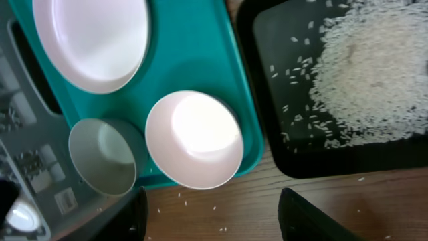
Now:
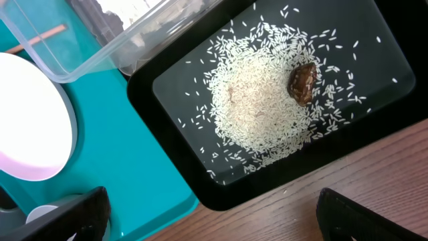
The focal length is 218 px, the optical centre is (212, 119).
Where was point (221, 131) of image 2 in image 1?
[316, 93]
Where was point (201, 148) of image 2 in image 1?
[285, 107]
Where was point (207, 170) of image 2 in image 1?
[282, 132]
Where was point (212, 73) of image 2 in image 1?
[337, 21]
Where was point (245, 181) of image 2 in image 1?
[323, 155]
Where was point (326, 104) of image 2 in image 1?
out of view
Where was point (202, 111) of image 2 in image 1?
[304, 64]
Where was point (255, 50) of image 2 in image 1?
[408, 4]
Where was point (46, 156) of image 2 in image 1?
[105, 71]
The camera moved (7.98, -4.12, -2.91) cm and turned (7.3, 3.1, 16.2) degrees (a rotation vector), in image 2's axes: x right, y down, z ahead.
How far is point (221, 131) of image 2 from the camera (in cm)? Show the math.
Same point in image 1: (316, 93)
Lens distortion: small
Corrected for the turn = (316, 93) rotated by (-7.3, -3.1, -16.2) degrees = (294, 96)
Shift in x = 294 - 221 = 73 px
Pixels from centre = 294 - 212 = 82 px
Depth = (focal length · move right - pixels from centre · move ahead) / shift = (218 · 7.98 - 82 · (-2.91)) / 73 = (1739.64 - (-238.62)) / 73 = 1978.26 / 73 = 27.1 cm
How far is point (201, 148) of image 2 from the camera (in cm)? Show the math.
Same point in image 1: (285, 107)
Lens distortion: small
Corrected for the turn = (285, 107) rotated by (-7.3, -3.1, -16.2) degrees = (270, 117)
Shift in x = 270 - 201 = 69 px
Pixels from centre = 270 - 212 = 58 px
Depth = (focal length · move right - pixels from centre · move ahead) / shift = (218 · 7.98 - 58 · (-2.91)) / 69 = (1739.64 - (-168.78)) / 69 = 1908.42 / 69 = 27.7 cm
